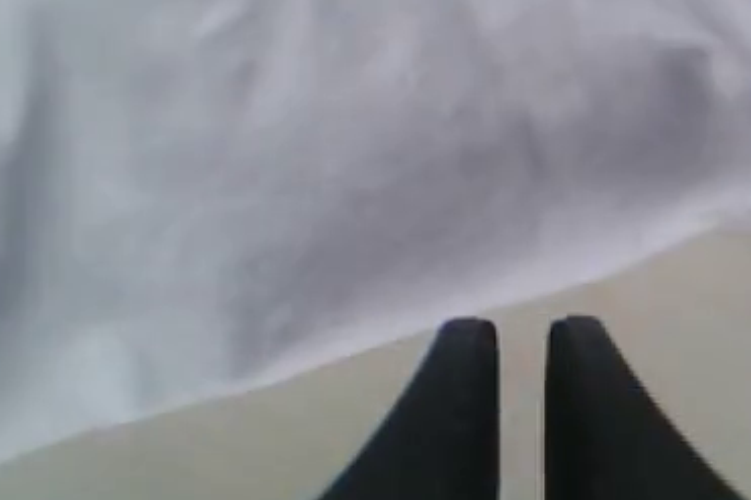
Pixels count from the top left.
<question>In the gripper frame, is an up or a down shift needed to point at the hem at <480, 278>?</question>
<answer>Down.</answer>
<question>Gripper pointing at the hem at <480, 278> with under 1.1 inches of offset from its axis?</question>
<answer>No.</answer>
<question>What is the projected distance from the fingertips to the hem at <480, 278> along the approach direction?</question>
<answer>10.1 centimetres.</answer>
